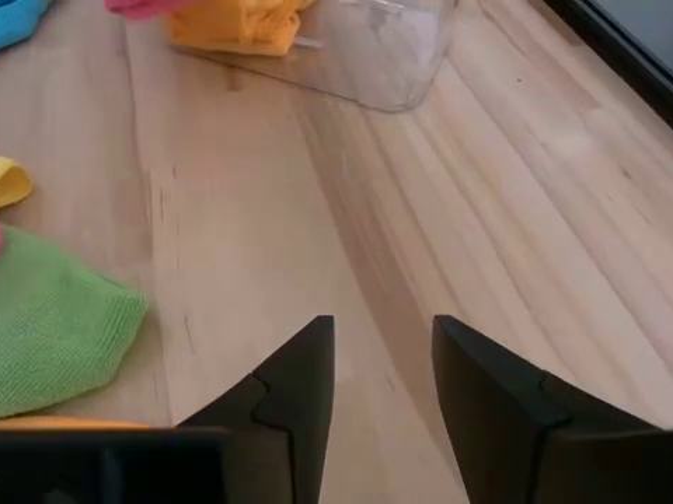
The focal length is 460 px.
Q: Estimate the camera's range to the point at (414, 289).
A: 25.9 centimeters.
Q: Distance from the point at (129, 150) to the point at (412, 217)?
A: 19.9 centimeters.
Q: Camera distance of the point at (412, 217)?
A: 28.7 centimeters.
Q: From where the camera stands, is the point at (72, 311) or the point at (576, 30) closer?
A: The point at (72, 311).
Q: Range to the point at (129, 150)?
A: 31.7 centimeters.
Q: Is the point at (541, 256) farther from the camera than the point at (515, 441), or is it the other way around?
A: The point at (541, 256).
